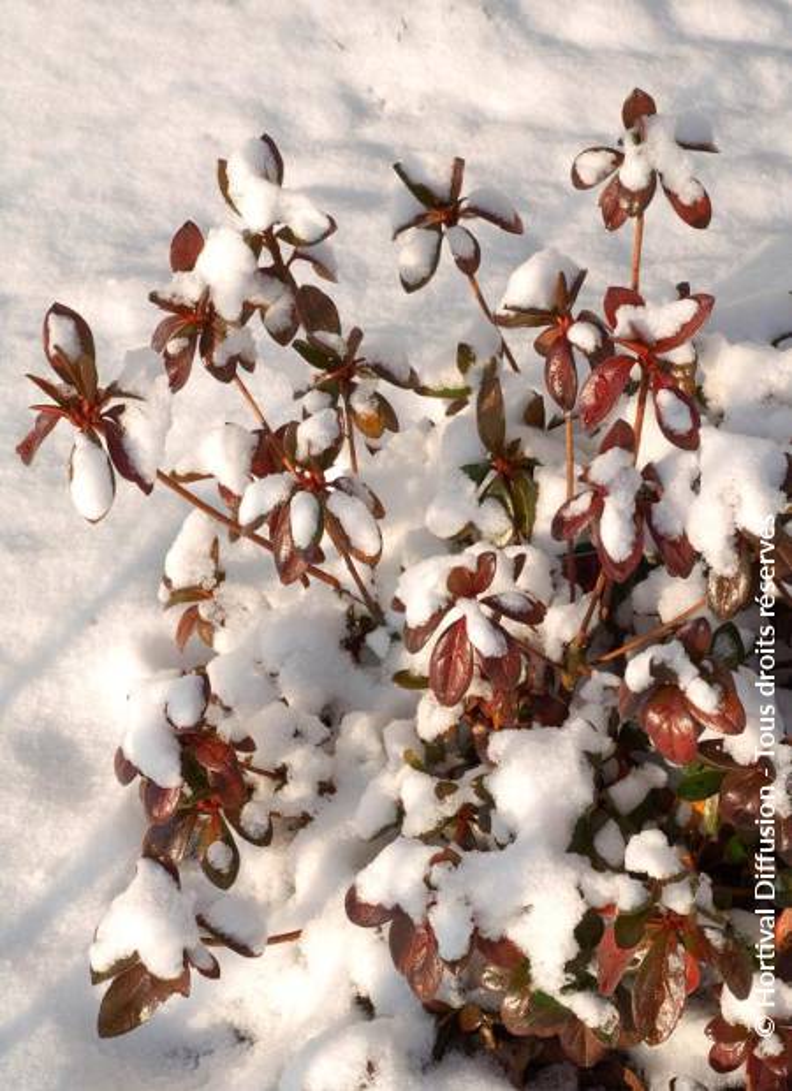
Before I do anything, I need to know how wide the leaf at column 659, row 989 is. The leaf at column 659, row 989 is roughly 13 millimeters across.
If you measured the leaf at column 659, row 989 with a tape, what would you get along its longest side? The longest visible dimension of the leaf at column 659, row 989 is 29 millimeters.
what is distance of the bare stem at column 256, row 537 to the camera The camera sees the bare stem at column 256, row 537 at a depth of 544 millimeters.
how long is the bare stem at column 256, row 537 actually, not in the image Measured along its longest side, the bare stem at column 256, row 537 is about 77 millimeters.
